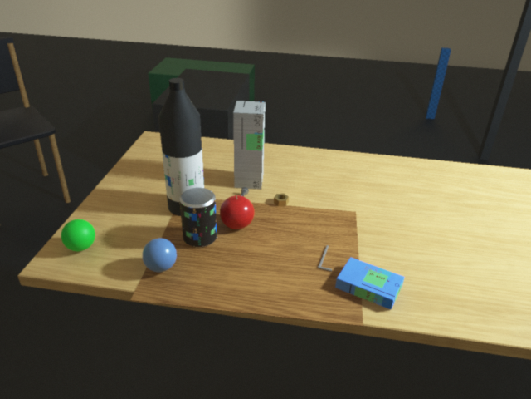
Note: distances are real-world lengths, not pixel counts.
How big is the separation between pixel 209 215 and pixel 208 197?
38 millimetres

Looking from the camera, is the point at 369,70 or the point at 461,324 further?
the point at 369,70

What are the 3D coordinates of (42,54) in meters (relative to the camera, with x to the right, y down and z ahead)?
(-2.366, -1.538, 5.020)

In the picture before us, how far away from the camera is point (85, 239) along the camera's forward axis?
963 millimetres

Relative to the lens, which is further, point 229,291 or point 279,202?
point 279,202

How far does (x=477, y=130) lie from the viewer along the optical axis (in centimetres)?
371.7

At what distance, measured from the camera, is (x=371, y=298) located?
2.906 ft

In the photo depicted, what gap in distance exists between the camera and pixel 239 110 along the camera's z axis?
3.626ft

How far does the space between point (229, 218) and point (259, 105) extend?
292 mm

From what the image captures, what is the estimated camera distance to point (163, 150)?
3.384ft

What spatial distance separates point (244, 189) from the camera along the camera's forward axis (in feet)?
3.862

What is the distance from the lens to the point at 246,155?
1.158 meters

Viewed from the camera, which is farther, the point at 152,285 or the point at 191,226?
the point at 191,226

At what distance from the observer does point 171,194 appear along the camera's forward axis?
1079mm

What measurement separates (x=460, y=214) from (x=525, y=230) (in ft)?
0.476

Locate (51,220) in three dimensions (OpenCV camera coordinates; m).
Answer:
(-1.178, 0.116, 2.597)

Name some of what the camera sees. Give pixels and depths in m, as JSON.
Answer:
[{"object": "ball", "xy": [78, 235], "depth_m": 0.953}, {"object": "bottle", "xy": [180, 145], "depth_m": 1.001}]

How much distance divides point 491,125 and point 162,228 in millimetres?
2789
